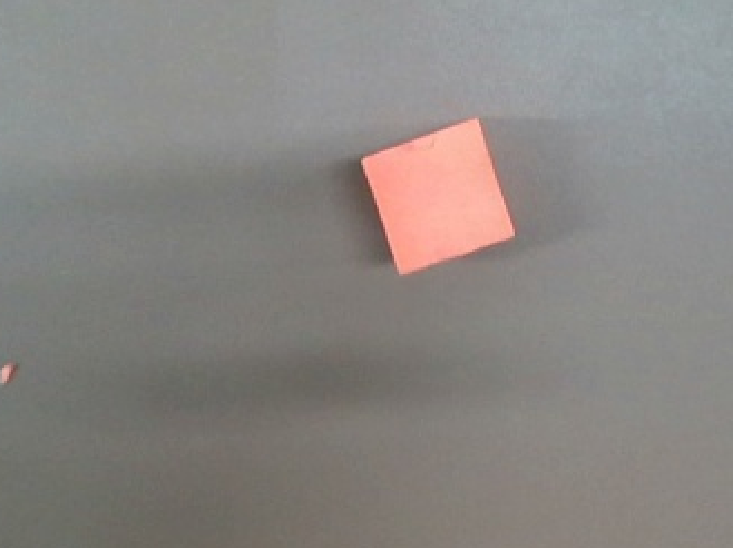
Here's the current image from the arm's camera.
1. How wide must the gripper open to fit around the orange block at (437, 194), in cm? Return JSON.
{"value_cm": 6.2}
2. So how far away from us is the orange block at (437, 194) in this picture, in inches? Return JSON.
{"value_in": 17.3}
